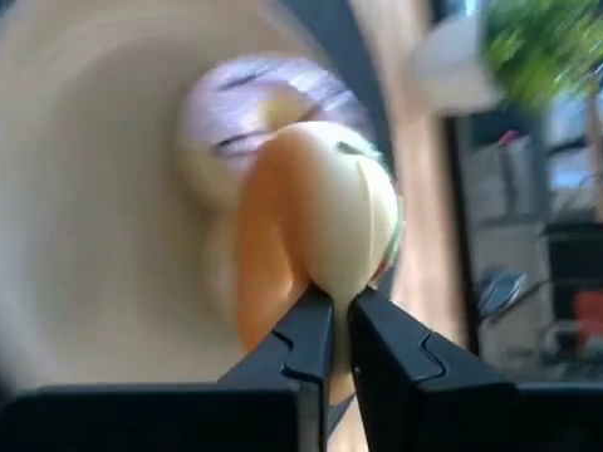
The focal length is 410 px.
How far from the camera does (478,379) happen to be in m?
0.057

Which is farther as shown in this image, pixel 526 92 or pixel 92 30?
pixel 526 92

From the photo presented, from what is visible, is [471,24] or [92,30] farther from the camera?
[471,24]

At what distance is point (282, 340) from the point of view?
0.071 metres

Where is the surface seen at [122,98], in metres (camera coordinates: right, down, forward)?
(-0.073, -0.052, 0.166)

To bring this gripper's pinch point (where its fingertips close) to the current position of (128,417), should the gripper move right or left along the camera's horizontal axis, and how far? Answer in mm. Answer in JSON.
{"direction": "left", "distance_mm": 26}

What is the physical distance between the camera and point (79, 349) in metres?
0.146

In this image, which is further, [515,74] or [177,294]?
[515,74]

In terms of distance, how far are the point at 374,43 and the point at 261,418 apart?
378 millimetres

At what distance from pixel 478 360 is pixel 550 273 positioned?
244.1cm

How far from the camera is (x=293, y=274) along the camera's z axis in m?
0.105

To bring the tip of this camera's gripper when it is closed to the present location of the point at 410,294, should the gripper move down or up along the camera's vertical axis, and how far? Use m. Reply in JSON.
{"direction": "down", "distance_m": 0.043}

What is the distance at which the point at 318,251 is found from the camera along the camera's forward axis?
9.7 centimetres

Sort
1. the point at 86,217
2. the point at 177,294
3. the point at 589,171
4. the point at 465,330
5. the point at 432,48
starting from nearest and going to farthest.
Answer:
the point at 86,217 < the point at 177,294 < the point at 432,48 < the point at 465,330 < the point at 589,171

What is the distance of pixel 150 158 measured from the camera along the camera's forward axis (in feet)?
0.573

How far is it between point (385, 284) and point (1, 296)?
0.260 meters

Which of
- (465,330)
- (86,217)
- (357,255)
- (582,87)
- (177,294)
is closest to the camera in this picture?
(357,255)

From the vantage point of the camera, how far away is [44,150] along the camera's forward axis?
5.65 inches

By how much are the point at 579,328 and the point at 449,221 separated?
205.7 cm

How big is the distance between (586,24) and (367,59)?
0.168m

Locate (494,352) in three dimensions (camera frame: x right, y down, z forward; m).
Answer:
(0.216, 0.141, 0.451)

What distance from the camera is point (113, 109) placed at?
6.42 inches

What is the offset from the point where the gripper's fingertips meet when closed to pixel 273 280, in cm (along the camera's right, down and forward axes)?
(-1.9, -0.4, 0.3)

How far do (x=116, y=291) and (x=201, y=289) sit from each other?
40 millimetres

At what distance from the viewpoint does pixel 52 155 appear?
0.145m

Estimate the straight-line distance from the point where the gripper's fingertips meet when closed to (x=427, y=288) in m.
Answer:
0.314

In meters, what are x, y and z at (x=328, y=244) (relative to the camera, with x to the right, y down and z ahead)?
(0.006, 0.004, 0.096)
